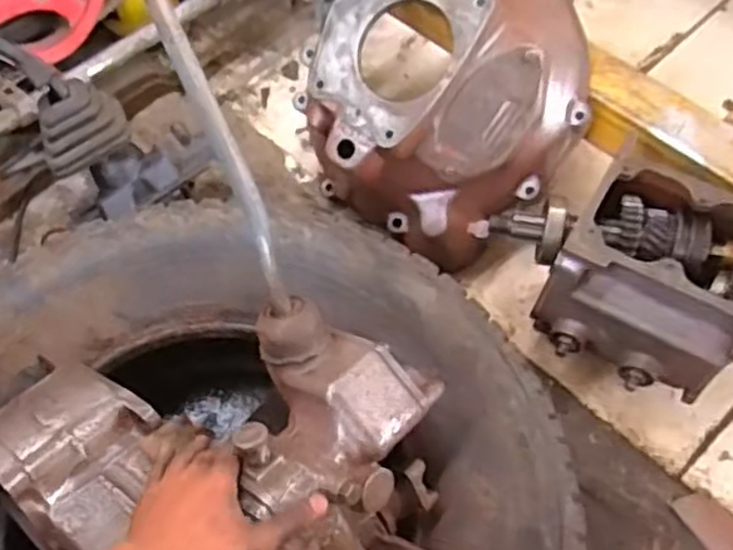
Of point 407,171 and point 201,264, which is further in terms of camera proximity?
point 407,171

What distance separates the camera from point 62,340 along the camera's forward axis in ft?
2.563

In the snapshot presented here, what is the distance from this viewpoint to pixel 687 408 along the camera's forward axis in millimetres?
947

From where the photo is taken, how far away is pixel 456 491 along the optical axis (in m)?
0.707

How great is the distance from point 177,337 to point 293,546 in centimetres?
32.5

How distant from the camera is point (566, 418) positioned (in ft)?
3.011

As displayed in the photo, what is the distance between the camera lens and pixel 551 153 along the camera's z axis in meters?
0.974

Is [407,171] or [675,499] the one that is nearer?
[675,499]

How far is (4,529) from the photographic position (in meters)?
0.687

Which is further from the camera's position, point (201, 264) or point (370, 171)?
point (370, 171)

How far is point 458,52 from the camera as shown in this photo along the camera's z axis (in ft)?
2.869

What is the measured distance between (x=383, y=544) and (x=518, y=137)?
50.3 cm

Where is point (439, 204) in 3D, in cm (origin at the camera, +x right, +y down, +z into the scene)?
(8.4, -8.0, 96.2)

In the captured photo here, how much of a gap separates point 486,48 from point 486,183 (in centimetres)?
15.0

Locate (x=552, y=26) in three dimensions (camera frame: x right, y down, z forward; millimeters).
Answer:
(206, -273, 952)

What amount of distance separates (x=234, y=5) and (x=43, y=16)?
0.334 m

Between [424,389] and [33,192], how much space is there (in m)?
0.669

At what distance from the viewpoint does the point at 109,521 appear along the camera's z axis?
565 mm

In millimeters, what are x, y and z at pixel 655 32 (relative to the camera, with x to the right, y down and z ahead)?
(431, -357, 1289)

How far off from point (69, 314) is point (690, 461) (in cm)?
73.4

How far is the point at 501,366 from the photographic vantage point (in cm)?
75.7
